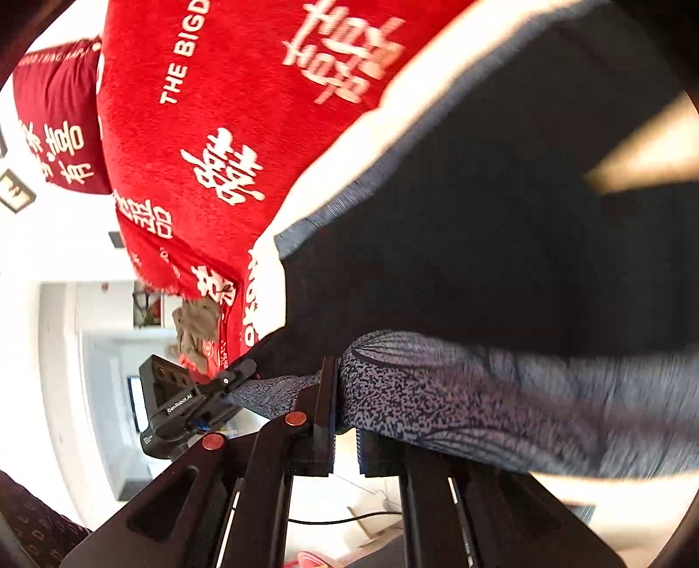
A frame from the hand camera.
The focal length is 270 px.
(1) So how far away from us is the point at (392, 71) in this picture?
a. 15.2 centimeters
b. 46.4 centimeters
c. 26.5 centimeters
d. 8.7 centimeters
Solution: c.
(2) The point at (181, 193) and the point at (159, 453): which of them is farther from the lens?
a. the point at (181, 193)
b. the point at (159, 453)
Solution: a.
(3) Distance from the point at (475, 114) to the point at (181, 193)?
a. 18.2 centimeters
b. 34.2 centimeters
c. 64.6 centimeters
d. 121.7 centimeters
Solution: c.
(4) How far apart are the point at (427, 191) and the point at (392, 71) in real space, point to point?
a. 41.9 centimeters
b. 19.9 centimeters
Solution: b.
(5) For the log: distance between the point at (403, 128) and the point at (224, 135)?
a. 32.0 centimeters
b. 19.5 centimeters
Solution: a.
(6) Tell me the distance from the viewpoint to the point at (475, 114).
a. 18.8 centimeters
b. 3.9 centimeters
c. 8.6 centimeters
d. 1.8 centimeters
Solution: a.
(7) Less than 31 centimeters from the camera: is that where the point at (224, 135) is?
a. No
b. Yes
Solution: a.
